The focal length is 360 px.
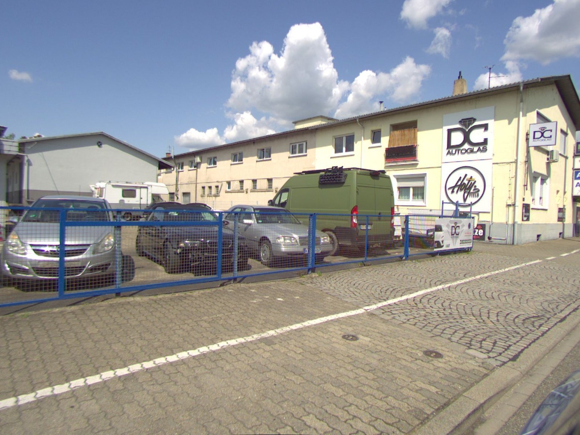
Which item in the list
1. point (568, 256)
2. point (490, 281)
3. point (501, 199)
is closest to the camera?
point (490, 281)

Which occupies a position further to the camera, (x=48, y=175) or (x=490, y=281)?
(x=48, y=175)

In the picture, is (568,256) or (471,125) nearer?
(568,256)

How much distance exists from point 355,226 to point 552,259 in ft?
23.3

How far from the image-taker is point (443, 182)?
1988 centimetres

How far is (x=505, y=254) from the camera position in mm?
12784

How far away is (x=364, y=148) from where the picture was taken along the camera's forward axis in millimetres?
23569

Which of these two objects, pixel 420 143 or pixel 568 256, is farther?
pixel 420 143

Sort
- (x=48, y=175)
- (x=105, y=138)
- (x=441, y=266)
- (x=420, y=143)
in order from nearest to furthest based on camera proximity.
(x=441, y=266), (x=420, y=143), (x=48, y=175), (x=105, y=138)

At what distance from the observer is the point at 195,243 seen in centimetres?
686

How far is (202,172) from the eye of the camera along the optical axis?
3906 centimetres

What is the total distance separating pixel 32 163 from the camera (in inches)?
1081

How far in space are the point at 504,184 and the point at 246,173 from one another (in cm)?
2114

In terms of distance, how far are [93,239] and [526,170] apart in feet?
60.2

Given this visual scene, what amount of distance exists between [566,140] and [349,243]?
1975cm

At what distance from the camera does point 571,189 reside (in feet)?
77.1

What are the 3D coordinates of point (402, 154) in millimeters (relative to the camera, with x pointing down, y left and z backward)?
(-3546, -6610, -21430)

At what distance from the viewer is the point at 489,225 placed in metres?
18.2

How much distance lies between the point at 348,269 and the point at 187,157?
3649 cm

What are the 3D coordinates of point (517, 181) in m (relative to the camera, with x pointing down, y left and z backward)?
(-1.63, -10.66, -17.35)

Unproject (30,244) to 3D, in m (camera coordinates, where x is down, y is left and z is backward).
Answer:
(0.31, 3.13, -4.22)

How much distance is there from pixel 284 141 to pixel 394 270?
22.1 m

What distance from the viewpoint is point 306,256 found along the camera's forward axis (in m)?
7.62
